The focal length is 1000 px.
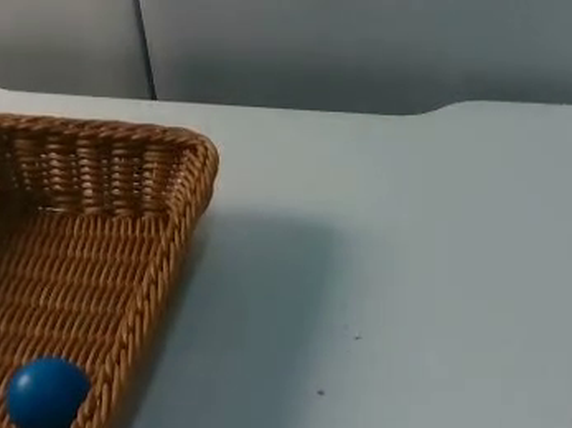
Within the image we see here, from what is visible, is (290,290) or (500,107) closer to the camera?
(290,290)

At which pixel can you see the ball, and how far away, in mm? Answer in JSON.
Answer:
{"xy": [46, 397], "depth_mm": 495}

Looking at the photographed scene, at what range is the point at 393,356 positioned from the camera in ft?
1.81

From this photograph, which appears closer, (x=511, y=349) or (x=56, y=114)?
(x=511, y=349)

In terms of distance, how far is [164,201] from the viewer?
65.0 cm

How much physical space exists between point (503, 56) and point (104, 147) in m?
0.33

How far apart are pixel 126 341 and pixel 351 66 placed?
0.41 m

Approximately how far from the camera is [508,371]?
536mm

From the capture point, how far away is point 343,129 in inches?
29.96

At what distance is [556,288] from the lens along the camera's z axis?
594mm

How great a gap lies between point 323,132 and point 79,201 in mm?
196

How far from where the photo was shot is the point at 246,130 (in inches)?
30.14

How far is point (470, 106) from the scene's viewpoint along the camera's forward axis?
780mm

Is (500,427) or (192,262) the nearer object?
(500,427)

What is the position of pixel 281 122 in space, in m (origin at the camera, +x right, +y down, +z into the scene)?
(-0.004, -0.070, 0.775)

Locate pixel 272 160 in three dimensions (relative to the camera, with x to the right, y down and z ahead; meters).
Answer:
(-0.009, -0.039, 0.730)

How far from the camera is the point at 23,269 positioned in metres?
0.63

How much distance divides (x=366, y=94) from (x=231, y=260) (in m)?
0.27
